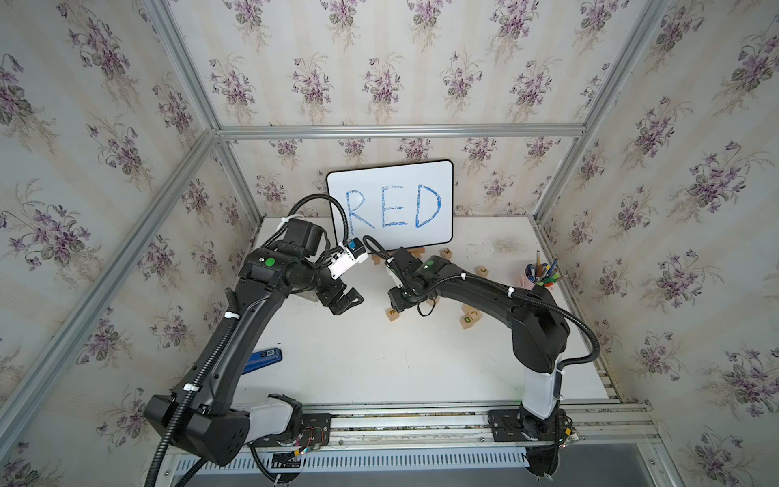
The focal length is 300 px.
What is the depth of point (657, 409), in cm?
76.0
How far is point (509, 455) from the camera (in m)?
0.717
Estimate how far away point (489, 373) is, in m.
0.840
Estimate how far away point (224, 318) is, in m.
0.426
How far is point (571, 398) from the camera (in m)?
0.800
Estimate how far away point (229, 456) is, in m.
0.422
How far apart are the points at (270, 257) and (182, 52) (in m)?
0.692
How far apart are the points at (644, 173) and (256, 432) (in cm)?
109.0
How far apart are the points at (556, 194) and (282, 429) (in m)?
1.182
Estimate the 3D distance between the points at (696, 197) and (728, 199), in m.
0.059
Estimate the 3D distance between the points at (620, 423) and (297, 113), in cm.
126.5
